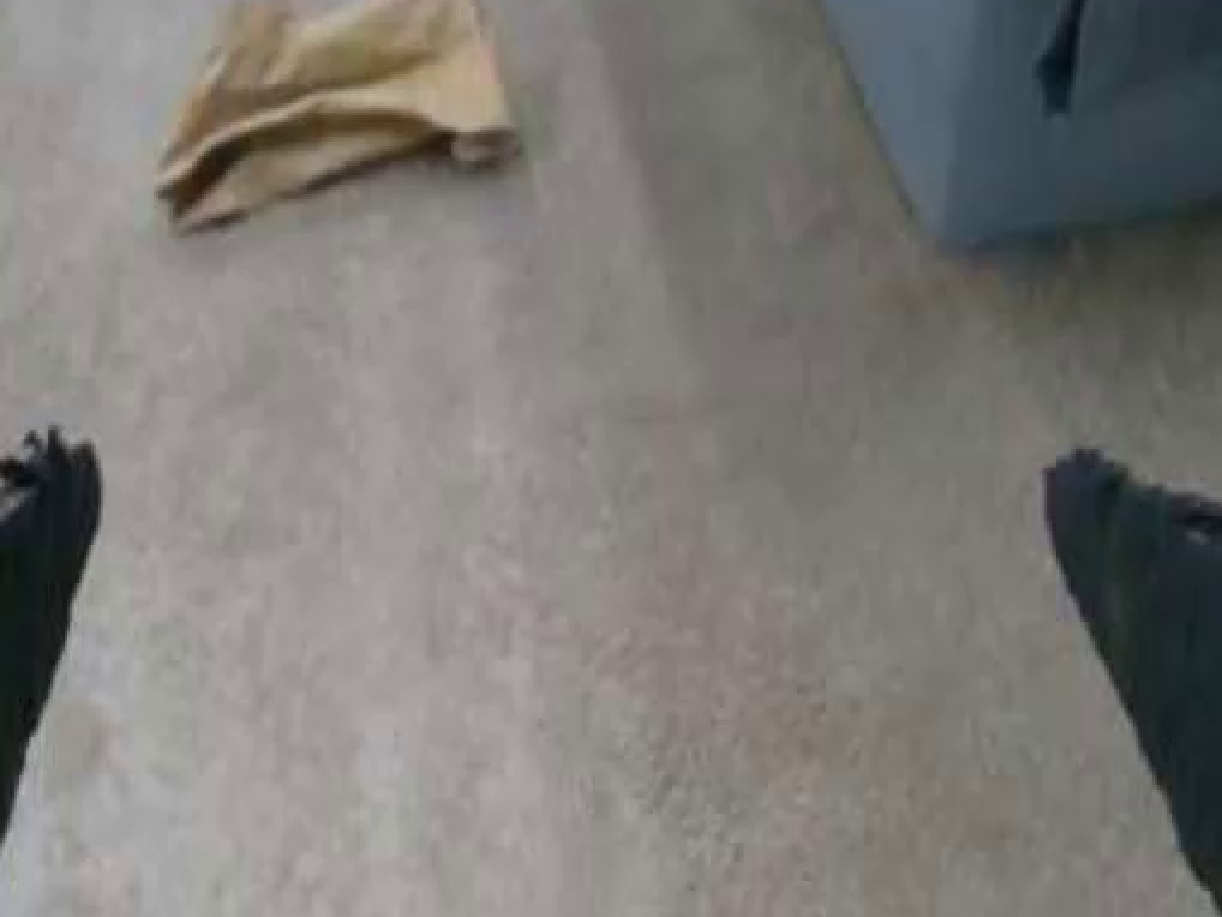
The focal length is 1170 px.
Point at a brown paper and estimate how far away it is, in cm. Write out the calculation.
Location: (301, 99)
Opposite edges: (176, 128), (493, 52)
Apparent span = √((493 − 176)² + (128 − 52)²) = 326 px
Actual span ≈ 16.2 cm
Distance = focal length × actual span / apparent span = 1170 × 16.2 / 326 = 58.1 cm
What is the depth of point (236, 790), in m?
0.441
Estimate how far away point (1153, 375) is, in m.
0.488
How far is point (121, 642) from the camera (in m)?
0.481
